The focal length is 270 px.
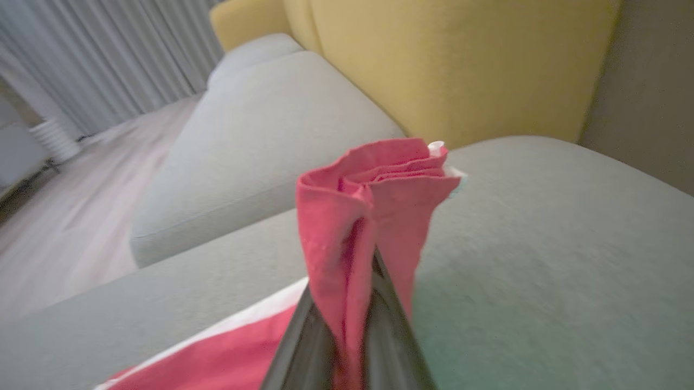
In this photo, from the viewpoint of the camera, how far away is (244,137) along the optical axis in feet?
1.803

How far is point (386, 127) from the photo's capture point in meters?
0.494

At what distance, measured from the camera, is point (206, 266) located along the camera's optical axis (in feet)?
0.930

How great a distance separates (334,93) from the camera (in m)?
0.648

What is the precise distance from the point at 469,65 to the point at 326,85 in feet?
1.428

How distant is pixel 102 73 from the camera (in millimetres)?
2647

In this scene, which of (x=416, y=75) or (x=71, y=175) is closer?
(x=416, y=75)

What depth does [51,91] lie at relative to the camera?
8.539ft

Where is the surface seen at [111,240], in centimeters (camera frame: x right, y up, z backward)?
(-102.0, -10.1, -112.8)

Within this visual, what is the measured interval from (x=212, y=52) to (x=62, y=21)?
1356mm

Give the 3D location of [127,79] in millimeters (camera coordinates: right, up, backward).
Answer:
(-2341, 1466, -2740)

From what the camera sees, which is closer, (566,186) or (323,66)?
(566,186)

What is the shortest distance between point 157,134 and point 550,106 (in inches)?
101.81

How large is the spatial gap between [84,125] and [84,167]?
129.8 centimetres

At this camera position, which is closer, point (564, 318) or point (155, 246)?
point (564, 318)

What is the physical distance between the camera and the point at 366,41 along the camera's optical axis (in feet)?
1.920

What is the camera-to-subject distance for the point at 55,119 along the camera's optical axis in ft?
7.421

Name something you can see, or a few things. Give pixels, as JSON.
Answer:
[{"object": "garment", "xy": [374, 216]}]
